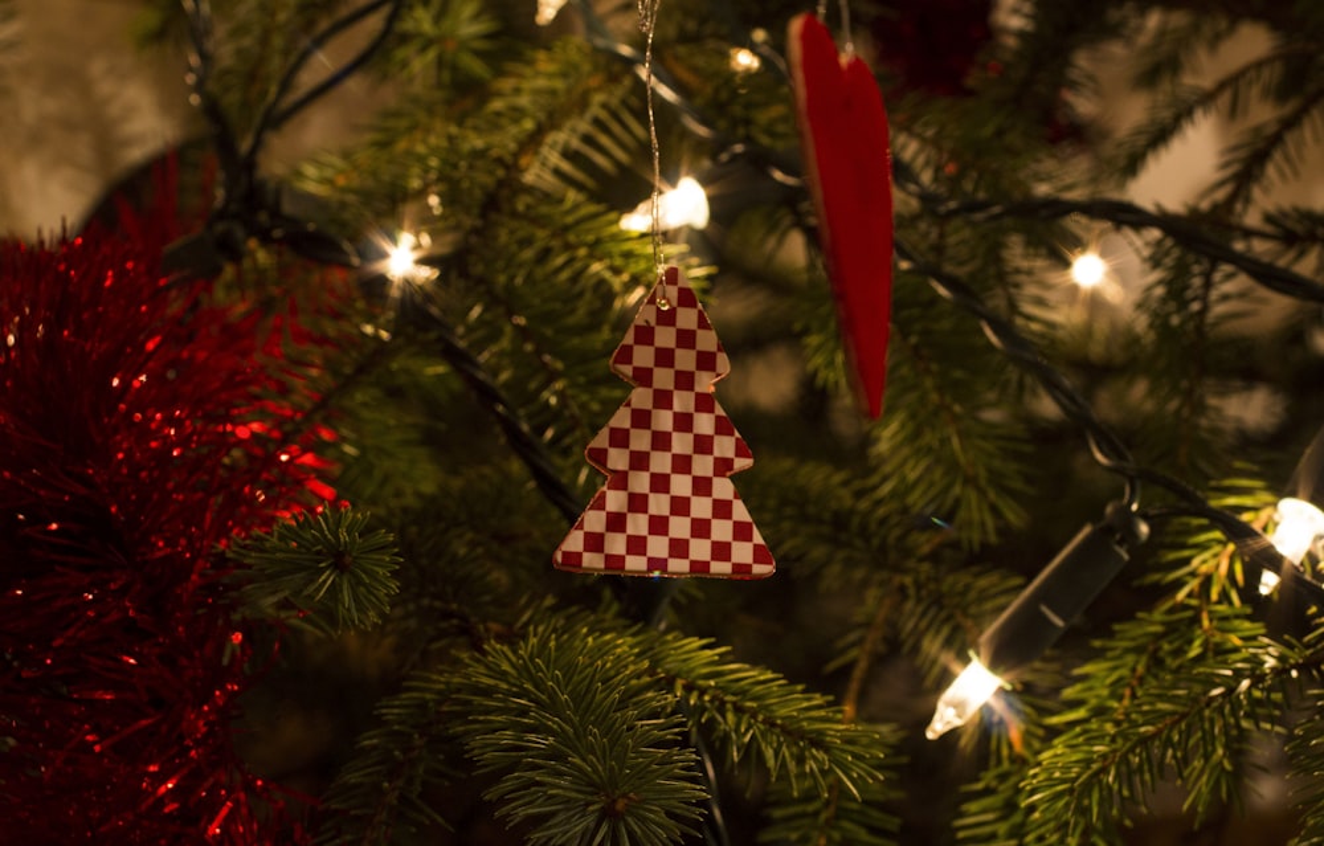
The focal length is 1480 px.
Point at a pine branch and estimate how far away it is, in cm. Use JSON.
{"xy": [765, 718], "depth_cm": 30.1}
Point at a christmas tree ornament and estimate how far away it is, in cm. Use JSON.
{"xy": [848, 192], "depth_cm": 26.9}
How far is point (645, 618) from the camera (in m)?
0.334
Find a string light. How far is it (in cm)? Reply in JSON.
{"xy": [1041, 613], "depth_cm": 32.1}
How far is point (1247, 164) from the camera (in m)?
0.441
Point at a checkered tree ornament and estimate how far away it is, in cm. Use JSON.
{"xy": [669, 458], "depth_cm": 30.5}
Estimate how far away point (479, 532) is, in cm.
37.6
